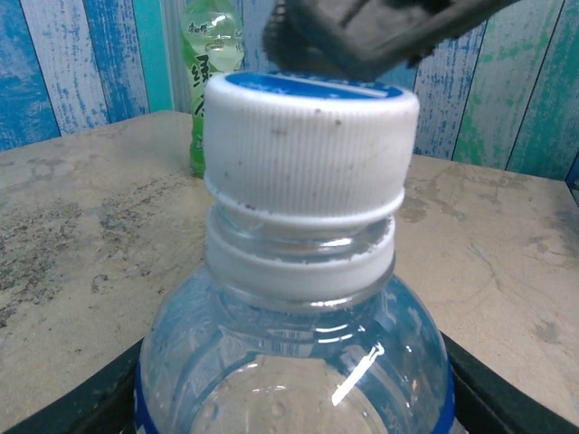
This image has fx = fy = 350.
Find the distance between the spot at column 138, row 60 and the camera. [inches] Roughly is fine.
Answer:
26
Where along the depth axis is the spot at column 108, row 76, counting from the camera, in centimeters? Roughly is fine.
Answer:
62
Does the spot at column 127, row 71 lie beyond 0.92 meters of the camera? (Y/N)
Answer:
N.
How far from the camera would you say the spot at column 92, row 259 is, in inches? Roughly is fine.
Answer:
11
